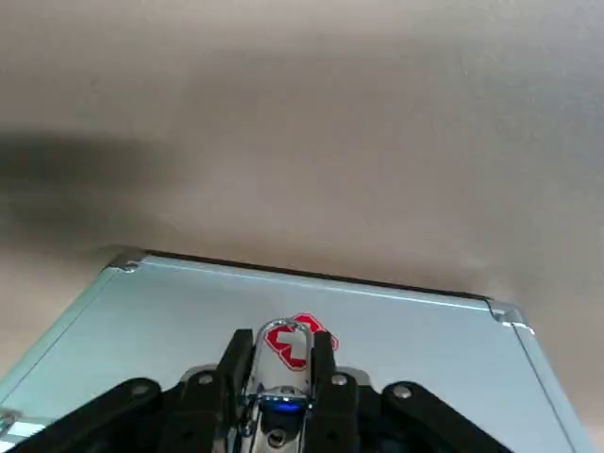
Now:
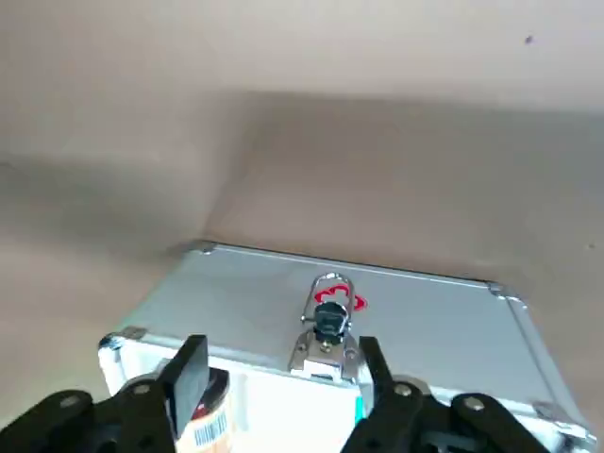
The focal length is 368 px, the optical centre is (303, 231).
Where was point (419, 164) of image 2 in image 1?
[405, 153]
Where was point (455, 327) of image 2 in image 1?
[453, 372]
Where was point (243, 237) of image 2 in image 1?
[179, 246]
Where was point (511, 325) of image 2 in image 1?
[524, 365]
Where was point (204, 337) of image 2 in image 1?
on the gripper
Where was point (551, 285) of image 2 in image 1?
[563, 303]
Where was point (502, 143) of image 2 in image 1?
[514, 126]
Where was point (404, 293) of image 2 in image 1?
[385, 323]
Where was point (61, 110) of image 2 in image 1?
out of view
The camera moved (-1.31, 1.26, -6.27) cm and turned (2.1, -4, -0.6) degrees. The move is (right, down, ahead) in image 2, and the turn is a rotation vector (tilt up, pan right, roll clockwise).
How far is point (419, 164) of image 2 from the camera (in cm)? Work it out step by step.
In image 1: (405, 153)
Lens distortion: small
Without the rotation = (405, 153) rotated by (-2.1, 4, 0.6) degrees = (433, 167)
Disparity in x = 433 - 419 = 14 px
Pixels from centre = 433 - 303 = 130 px
Depth = (focal length × move right - pixels from centre × move ahead) / disparity = (368 × (-1.31) - 130 × (-6.27)) / 14 = (-482.08 - (-815.1)) / 14 = 333.02 / 14 = 23.8 cm
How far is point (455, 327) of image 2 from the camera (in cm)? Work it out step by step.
In image 1: (453, 372)
Lens distortion: small
Without the rotation = (453, 372) rotated by (-2.1, 4, 0.6) degrees = (485, 394)
Disparity in y = 394 - 327 = 67 px
Pixels from centre = 394 - 231 = 163 px
Depth = (focal length × move down - pixels from centre × move ahead) / disparity = (368 × 1.26 - 163 × (-6.27)) / 67 = (463.68 - (-1022.01)) / 67 = 1485.69 / 67 = 22.2 cm
